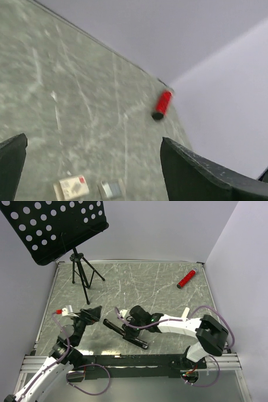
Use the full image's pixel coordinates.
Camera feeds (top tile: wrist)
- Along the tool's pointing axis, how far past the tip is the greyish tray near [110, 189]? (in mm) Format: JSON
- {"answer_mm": 80}
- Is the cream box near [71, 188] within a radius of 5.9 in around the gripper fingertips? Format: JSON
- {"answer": false}
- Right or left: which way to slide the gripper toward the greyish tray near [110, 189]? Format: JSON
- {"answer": "right"}
